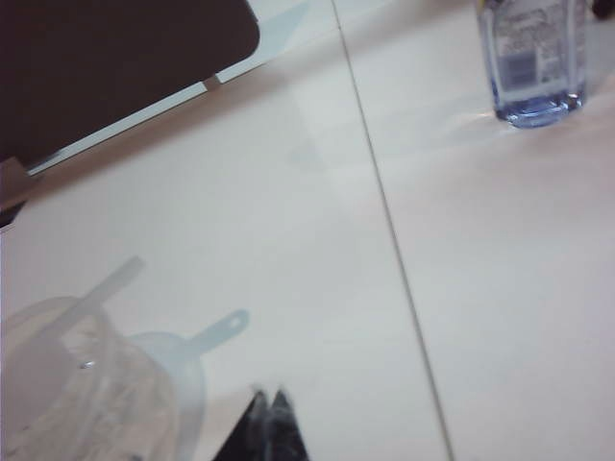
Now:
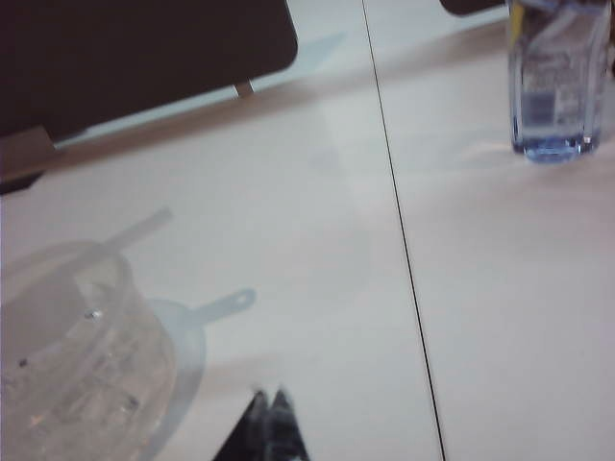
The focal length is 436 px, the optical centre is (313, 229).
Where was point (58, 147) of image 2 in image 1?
[33, 173]
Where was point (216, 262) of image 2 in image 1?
[206, 283]
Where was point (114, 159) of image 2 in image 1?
[92, 179]
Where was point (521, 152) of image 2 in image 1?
[504, 118]
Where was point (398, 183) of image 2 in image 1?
[381, 171]
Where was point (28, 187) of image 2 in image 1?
[11, 222]
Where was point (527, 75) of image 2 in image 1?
[500, 38]
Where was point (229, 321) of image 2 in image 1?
[225, 348]
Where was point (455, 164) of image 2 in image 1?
[438, 140]
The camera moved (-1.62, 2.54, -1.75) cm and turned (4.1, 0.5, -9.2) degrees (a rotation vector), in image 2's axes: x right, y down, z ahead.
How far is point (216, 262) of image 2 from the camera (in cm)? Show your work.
Match in image 1: (206, 283)
Lens distortion: small
Corrected for the turn = (206, 283) rotated by (-4.1, -0.5, 9.2) degrees = (191, 297)
Shift in y = 297 - 262 = 35 px
Pixels from centre = 297 - 229 = 68 px
Depth = (focal length * move down - pixels from centre * move ahead) / shift = (436 * 2.54 - 68 * (-1.75)) / 35 = (1107.44 - (-119)) / 35 = 1226.44 / 35 = 35.0 cm
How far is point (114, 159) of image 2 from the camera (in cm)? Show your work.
Match in image 1: (92, 179)
Lens distortion: small
Corrected for the turn = (92, 179) rotated by (-4.1, -0.5, 9.2) degrees = (97, 175)
Shift in x = 97 - 114 = -17 px
Pixels from centre = 97 - 313 = -216 px
Depth = (focal length * move right - pixels from centre * move ahead) / shift = (436 * (-1.62) - (-216) * (-1.75)) / (-17) = (-706.32 - 378) / (-17) = -1084.32 / (-17) = 63.8 cm
